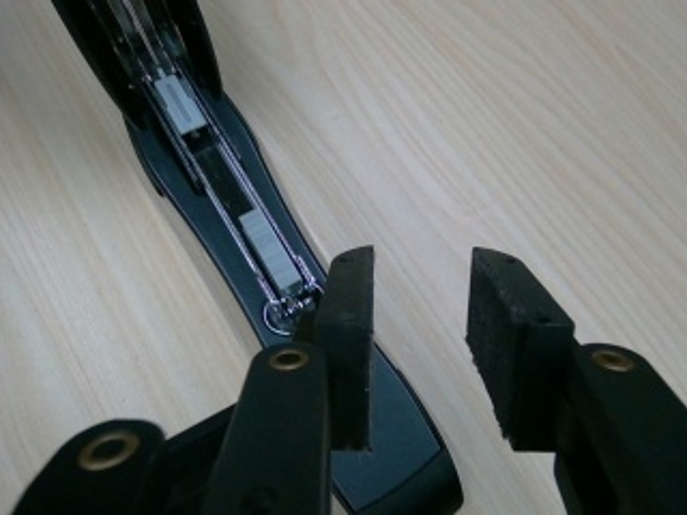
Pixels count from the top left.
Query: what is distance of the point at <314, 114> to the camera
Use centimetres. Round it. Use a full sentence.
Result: Measured from the camera, the point at <314, 114> is 26 centimetres away.
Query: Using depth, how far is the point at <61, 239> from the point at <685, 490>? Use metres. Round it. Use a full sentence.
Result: The segment joining the point at <61, 239> and the point at <685, 490> has a length of 0.25 metres.
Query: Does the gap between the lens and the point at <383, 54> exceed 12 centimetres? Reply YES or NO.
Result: YES.
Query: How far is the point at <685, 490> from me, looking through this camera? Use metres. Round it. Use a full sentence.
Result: The point at <685, 490> is at a depth of 0.05 metres.
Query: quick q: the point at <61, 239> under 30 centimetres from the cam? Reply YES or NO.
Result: YES.
